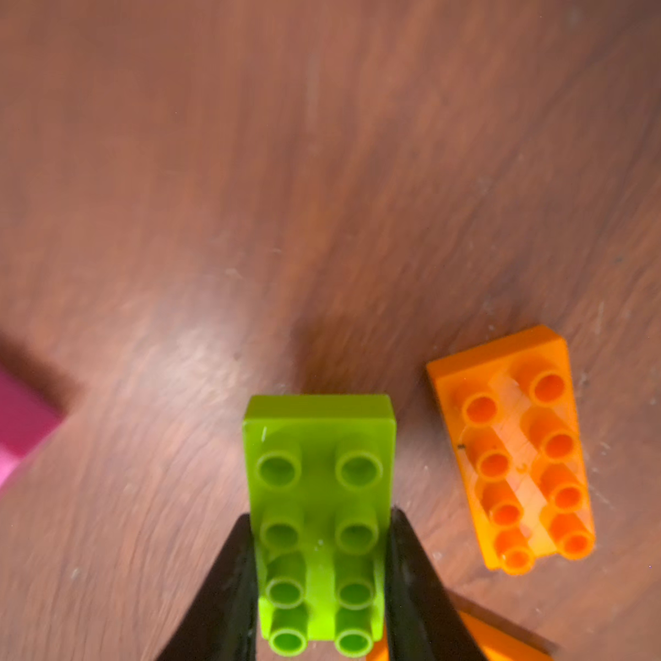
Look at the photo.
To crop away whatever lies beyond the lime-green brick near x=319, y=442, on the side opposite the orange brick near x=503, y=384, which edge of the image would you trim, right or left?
left
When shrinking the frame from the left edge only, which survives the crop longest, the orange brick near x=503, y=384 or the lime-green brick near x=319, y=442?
the orange brick
